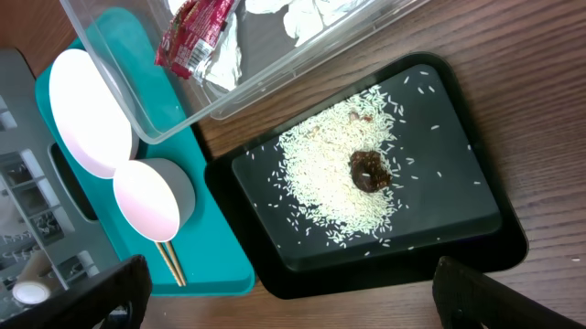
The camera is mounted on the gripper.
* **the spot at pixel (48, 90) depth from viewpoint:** 0.479 meters.
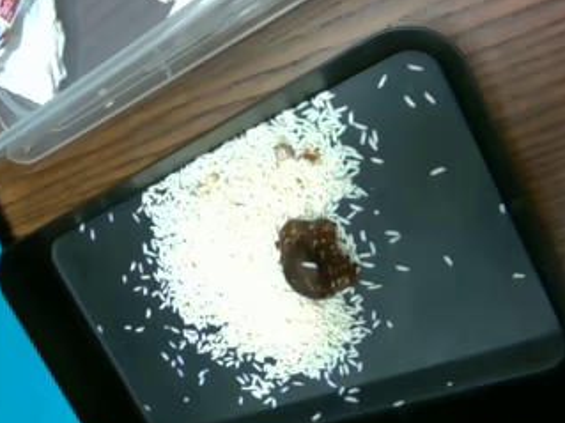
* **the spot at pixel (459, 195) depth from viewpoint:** 0.277 meters.
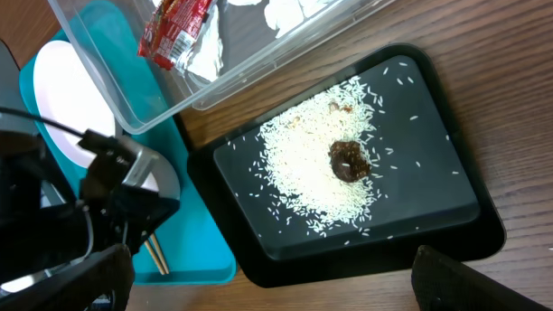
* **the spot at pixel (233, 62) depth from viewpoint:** 0.304 meters.
